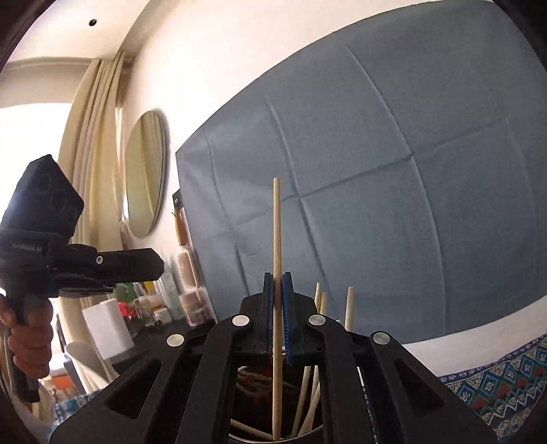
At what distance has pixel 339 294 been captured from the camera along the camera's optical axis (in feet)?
1.13

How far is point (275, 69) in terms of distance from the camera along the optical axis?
366 millimetres

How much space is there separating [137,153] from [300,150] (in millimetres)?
847

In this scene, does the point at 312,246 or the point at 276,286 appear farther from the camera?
the point at 312,246

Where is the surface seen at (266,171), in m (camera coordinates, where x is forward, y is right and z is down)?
(0.409, -0.012, -0.111)

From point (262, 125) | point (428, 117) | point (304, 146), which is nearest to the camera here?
point (428, 117)

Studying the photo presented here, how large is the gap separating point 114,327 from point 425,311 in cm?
70.6

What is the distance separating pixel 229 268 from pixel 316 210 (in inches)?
10.57

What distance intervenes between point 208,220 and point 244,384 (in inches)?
17.71

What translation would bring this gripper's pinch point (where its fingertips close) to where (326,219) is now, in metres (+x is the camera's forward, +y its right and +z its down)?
(0.216, 0.088, -0.050)

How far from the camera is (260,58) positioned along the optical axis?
15.07 inches

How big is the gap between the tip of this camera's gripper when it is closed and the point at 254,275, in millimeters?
338

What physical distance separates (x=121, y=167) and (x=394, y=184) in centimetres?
138.4

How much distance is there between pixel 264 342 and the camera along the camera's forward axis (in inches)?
2.78

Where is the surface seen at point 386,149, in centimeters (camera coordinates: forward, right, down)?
(27.3, 17.3, -11.9)

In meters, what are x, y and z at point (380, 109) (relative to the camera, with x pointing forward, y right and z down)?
(0.267, 0.171, -0.188)

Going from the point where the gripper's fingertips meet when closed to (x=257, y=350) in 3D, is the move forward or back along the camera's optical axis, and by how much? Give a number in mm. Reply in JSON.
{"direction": "back", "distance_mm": 63}

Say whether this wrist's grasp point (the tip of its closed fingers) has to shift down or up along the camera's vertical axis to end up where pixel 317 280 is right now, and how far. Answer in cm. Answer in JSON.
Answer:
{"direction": "down", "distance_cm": 5.9}

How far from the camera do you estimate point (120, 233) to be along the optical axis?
963 mm

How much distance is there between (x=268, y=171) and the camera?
40.6 centimetres

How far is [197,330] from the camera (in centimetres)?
53.2

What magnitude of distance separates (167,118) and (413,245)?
837 millimetres

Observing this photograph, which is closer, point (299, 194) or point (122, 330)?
point (299, 194)

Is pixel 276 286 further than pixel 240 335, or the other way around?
pixel 276 286

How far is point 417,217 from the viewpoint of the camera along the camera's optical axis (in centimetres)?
25.6

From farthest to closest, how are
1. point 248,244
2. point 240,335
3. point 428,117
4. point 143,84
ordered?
1. point 143,84
2. point 248,244
3. point 428,117
4. point 240,335

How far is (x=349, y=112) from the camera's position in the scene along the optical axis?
0.30 m
